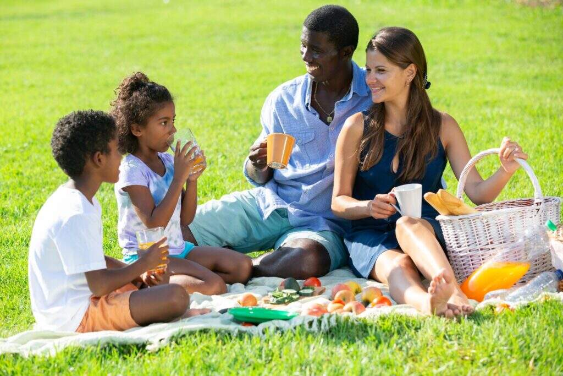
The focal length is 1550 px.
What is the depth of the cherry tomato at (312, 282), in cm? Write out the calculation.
Opposite edges: (302, 284), (321, 284)
Real span ≈ 11.6 cm
Span in pixels = 321 − 302 = 19 px
Distance = focal length × real span / span in pixels = 1550 × 11.6 / 19 = 946.3 cm
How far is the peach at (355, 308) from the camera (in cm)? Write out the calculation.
Opposite edges: (344, 305), (365, 309)
Real span ≈ 11.5 cm
Span in pixels = √((365 − 344)² + (309 − 305)²) = 21 px
Distance = focal length × real span / span in pixels = 1550 × 11.5 / 21 = 848.8 cm
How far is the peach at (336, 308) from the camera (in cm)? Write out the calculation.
Opposite edges: (326, 307), (343, 307)
Real span ≈ 9.2 cm
Span in pixels = 343 − 326 = 17 px
Distance = focal length × real span / span in pixels = 1550 × 9.2 / 17 = 838.8 cm
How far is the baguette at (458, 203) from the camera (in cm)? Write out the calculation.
Opposite edges: (438, 190), (472, 213)
Real span ≈ 23.4 cm
Span in pixels = √((472 − 438)² + (213 − 190)²) = 41 px
Distance = focal length × real span / span in pixels = 1550 × 23.4 / 41 = 884.6 cm
